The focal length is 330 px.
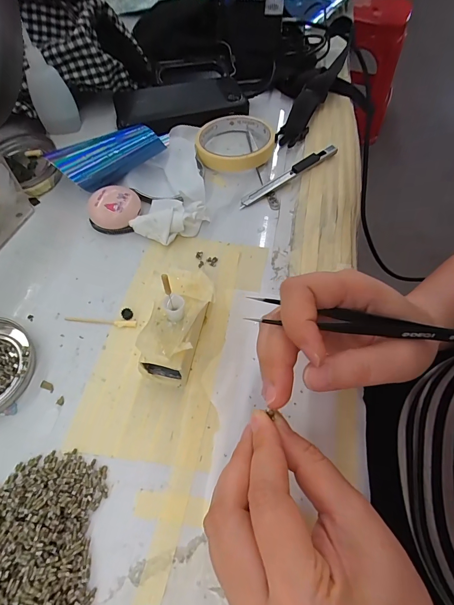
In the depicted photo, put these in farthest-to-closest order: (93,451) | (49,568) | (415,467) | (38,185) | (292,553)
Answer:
(38,185) > (415,467) > (93,451) > (49,568) > (292,553)

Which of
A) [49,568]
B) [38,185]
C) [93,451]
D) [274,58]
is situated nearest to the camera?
[49,568]

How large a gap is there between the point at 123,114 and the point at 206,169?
0.401 ft

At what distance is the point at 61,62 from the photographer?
0.368m

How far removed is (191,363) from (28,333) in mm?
133

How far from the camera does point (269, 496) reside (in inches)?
5.34

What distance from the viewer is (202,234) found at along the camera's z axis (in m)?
0.320

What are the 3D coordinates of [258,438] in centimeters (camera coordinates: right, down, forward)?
(1.5, 6.7, 16.2)

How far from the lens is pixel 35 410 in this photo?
23.3cm

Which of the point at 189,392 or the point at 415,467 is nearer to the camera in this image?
the point at 189,392

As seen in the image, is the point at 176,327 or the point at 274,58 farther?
the point at 274,58

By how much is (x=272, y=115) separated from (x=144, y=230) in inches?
11.08

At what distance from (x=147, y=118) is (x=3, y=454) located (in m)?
0.354

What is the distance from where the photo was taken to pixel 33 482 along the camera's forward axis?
206 mm

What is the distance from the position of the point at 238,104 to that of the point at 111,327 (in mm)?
302

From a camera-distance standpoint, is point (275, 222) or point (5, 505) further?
point (275, 222)

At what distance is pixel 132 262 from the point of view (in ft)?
0.986

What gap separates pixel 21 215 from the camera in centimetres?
32.7

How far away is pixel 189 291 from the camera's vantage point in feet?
0.806

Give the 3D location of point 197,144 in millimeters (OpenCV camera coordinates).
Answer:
(-33, -175, 364)

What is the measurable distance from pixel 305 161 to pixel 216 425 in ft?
0.924

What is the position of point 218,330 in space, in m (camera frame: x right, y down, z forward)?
(-0.007, 0.022, 0.266)

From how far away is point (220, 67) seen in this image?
1.486 feet
